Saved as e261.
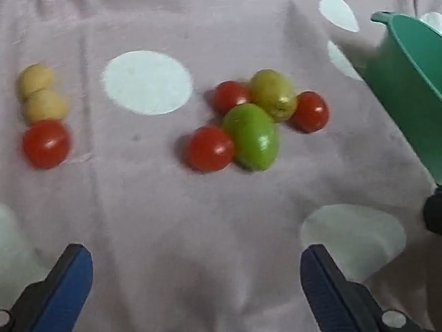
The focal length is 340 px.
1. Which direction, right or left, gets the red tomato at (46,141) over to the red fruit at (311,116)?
Right.
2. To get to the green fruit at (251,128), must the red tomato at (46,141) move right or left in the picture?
Right.
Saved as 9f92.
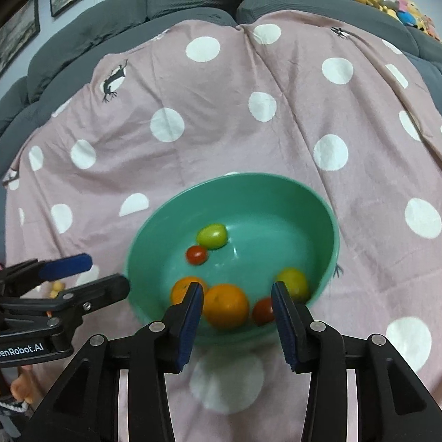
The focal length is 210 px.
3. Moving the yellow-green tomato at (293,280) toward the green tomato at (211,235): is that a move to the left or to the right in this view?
Left.
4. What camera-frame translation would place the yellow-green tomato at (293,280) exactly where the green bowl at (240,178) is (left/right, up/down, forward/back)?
Left 4.9 cm, up 11.4 cm, forward 6.9 cm.
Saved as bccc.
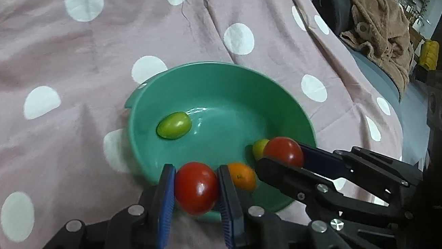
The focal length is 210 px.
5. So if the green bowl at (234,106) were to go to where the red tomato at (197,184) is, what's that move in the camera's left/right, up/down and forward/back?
Left 5.6 cm, down 5.3 cm, back 20.9 cm.
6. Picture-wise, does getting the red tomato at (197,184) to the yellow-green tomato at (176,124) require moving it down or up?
Up.
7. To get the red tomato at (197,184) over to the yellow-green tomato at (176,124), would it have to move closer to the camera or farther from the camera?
Farther.
